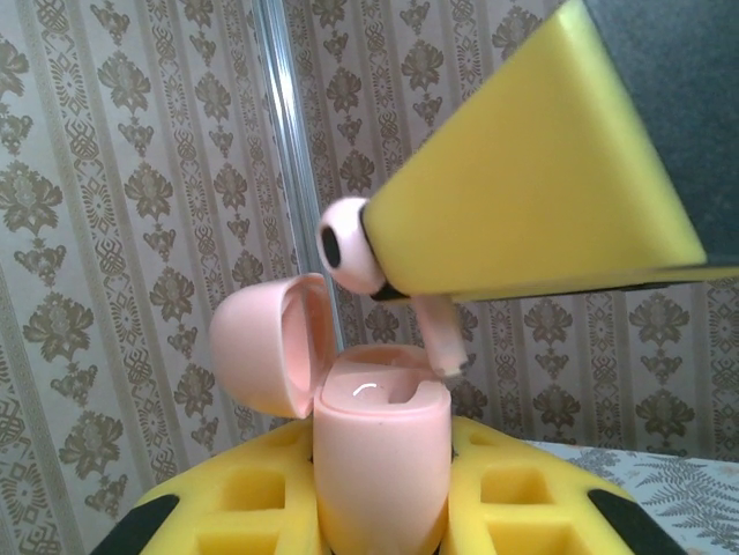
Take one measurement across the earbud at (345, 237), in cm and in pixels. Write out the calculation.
Real size ≈ 1.5 cm
Edges: (337, 200), (359, 294)
Size in the image = sqrt((359 - 337)^2 + (294 - 200)^2) = 97 px
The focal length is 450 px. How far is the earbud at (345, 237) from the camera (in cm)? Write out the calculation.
Depth = focal length * real size / size in the image = 450 * 1.5 / 97 = 7.0 cm
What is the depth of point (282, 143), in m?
0.790
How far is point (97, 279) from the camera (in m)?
0.511
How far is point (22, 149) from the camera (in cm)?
45.5
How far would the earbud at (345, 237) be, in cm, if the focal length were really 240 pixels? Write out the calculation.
Depth = focal length * real size / size in the image = 240 * 1.5 / 97 = 3.7 cm
